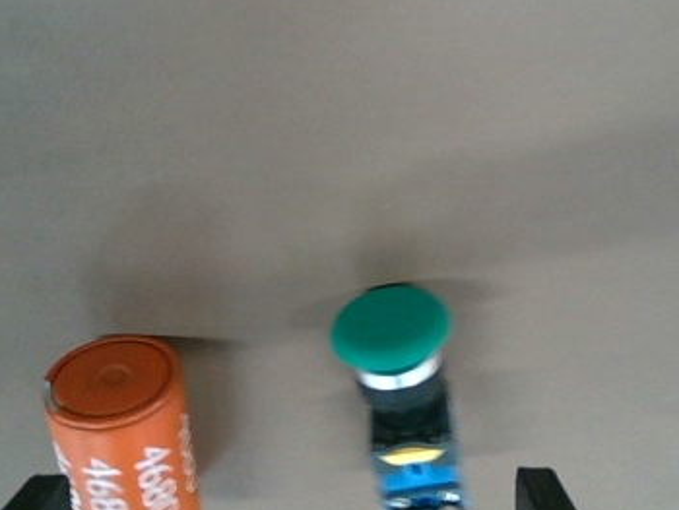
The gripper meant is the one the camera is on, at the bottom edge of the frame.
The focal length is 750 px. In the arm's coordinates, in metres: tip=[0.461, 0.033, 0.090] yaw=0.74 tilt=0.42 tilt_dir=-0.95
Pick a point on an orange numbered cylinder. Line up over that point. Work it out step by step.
Orange numbered cylinder: pixel (117, 408)
Where the gripper would land: (328, 249)
Offset right in the picture ≈ -0.066 m
Offset up in the picture ≈ -0.037 m
Picture right, in the arm's axes = (cos(yaw), sin(yaw)) = (cos(0.74), sin(0.74)) = (0.738, 0.674)
Picture up, in the arm's axes = (-sin(yaw), cos(yaw)) = (-0.674, 0.738)
Move = offset right · picture right + offset up · picture up = -0.066 · (0.738, 0.674) + (-0.037) · (-0.674, 0.738) = (-0.024, -0.072) m
New position = tip + move = (0.461, 0.033) + (-0.024, -0.072) = (0.437, -0.039) m
Distance to move = √((-0.024)² + (-0.072)²) = 0.076 m
Lined up to begin with (within 0.02 m)? 0.076 ≥ 0.02, so no
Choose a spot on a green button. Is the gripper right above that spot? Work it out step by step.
Green button: pixel (392, 326)
Where the gripper would land: (328, 249)
Offset right in the picture ≈ 0.021 m
Offset up in the picture ≈ -0.014 m
Picture right, in the arm's axes = (cos(yaw), sin(yaw)) = (cos(0.74), sin(0.74)) = (0.738, 0.674)
Picture up, in the arm's axes = (-sin(yaw), cos(yaw)) = (-0.674, 0.738)
Move = offset right · picture right + offset up · picture up = 0.021 · (0.738, 0.674) + (-0.014) · (-0.674, 0.738) = (0.025, 0.004) m
New position = tip + move = (0.461, 0.033) + (0.025, 0.004) = (0.486, 0.037) m
Distance to move = √(0.025² + 0.004²) = 0.025 m
Lined up (within 0.02 m)? 0.025 ≥ 0.02, so no
